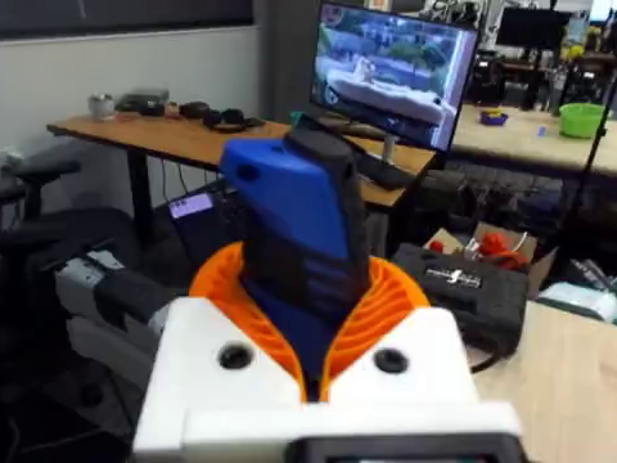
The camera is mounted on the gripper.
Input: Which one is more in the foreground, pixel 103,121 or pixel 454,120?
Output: Pixel 454,120.
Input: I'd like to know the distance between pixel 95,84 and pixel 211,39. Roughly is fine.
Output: 3 feet.
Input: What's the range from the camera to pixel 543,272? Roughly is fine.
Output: 3 feet.
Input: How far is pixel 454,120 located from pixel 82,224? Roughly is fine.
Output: 5 feet.
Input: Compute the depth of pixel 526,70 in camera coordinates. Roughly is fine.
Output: 15 feet.
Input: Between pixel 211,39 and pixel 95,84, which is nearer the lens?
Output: Pixel 95,84.
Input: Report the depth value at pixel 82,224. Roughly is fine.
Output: 6 feet.
